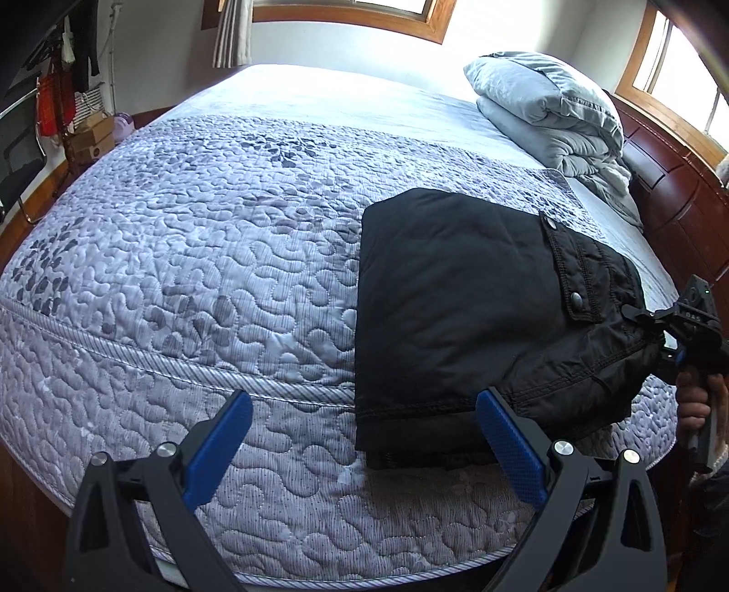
How far back from the lens is pixel <434, 482>? No need to be exact.
Answer: 18cm
What is the distance between the camera and pixel <146, 416>? No need to be exact.
Answer: 16cm
Which is further off, pixel <403, 314> or pixel <155, 283>?
Answer: Pixel <155, 283>
Depth to pixel <553, 298>, please. No need to be exact.
Answer: 20cm
Which is the more faraway one, pixel <536, 456> or pixel <559, 377>?
Answer: Pixel <559, 377>
Any idea how far pixel <536, 456> is from pixel <403, 314>? No need to be exact.
Answer: 13cm
Please compute the straight-line distance between pixel <434, 482> and pixel <155, 283>. No need to be exact.
Answer: 30cm
